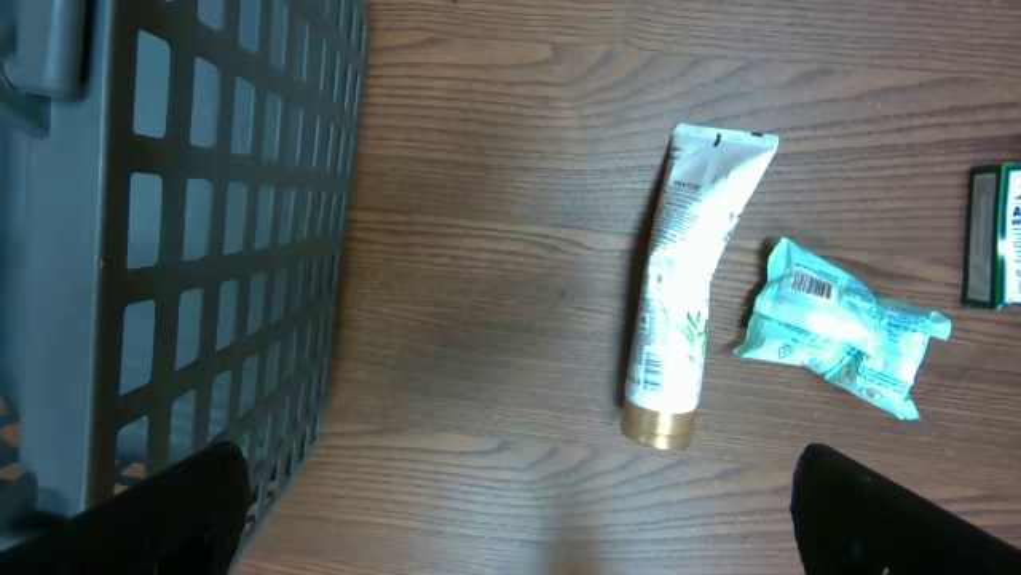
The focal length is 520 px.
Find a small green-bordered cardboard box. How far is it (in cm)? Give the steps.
Pixel: (994, 202)
Endpoints: (991, 166), (991, 307)
Span in pixels = 307 - 166 = 141 px
Real span ≈ 9.3 cm
Distance = focal length × real span / span in pixels = 520 × 9.3 / 141 = 34.3 cm
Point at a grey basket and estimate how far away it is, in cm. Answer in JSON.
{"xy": [176, 176], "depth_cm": 15.2}
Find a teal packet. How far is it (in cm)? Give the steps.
Pixel: (835, 329)
Endpoints: (827, 379), (864, 284)
Span in pixels = √((864 - 827)² + (379 - 284)²) = 102 px
Real span ≈ 6.6 cm
Distance = focal length × real span / span in pixels = 520 × 6.6 / 102 = 33.6 cm
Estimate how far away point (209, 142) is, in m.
0.169
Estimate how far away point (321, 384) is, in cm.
35.7
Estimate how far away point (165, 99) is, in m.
0.144
